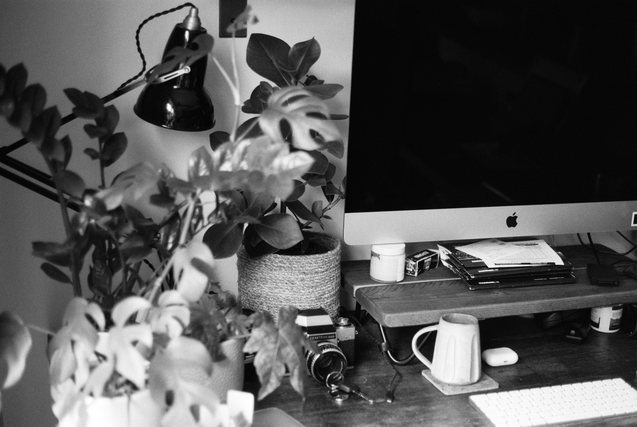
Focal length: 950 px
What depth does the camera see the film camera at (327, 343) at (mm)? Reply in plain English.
Measured from the camera, the film camera at (327, 343) is 1467 millimetres away.
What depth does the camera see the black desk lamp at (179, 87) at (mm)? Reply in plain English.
Measured from the camera, the black desk lamp at (179, 87) is 1446 millimetres away.
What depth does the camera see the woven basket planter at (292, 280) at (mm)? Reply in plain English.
Measured from the camera, the woven basket planter at (292, 280) is 1534 millimetres away.
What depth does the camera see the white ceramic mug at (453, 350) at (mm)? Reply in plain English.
Measured from the camera, the white ceramic mug at (453, 350) is 1477 millimetres away.
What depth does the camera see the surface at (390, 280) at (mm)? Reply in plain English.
Measured from the camera, the surface at (390, 280) is 1635 millimetres away.
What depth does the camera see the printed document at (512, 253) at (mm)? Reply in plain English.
Measured from the camera, the printed document at (512, 253) is 1673 millimetres away.
